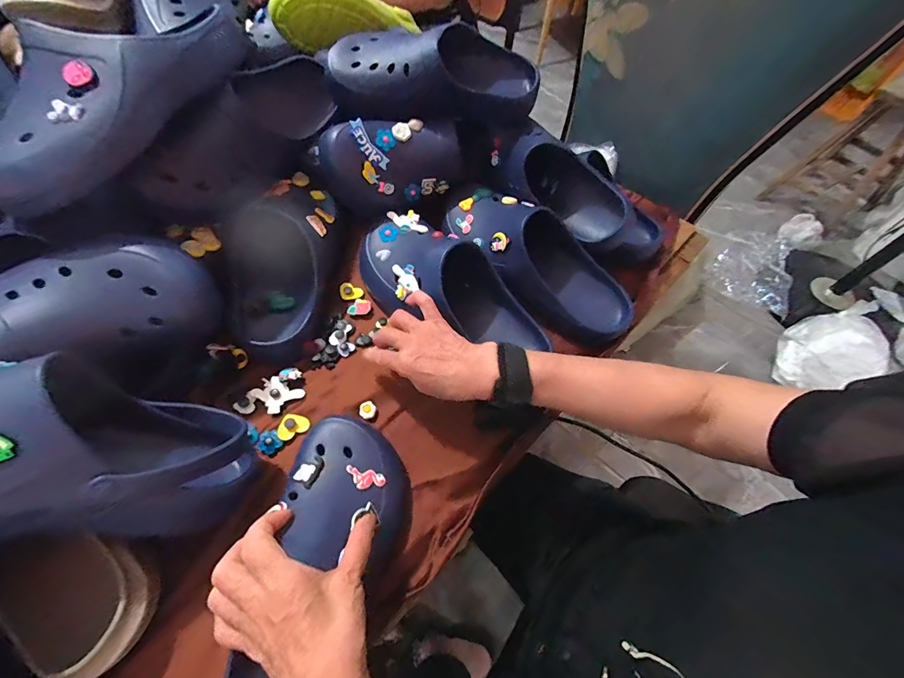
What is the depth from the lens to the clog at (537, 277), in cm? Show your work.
Edges: (463, 189), (620, 336)
Physical size across the line of sight ≈ 27.8 cm
Apparent size = √((620 − 463)² + (336 − 189)²) = 215 px
Focal length ≈ 390 px
Distance from the camera = focal length × physical size ÷ apparent size = 390 × 27.8 ÷ 215 = 50.4 cm
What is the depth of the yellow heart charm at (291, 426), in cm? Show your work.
Edges: (277, 427), (310, 427)
Physical size across the line of sight ≈ 3.7 cm
Apparent size = 310 − 277 = 33 px
Distance from the camera = focal length × physical size ÷ apparent size = 390 × 3.7 ÷ 33 = 43.7 cm
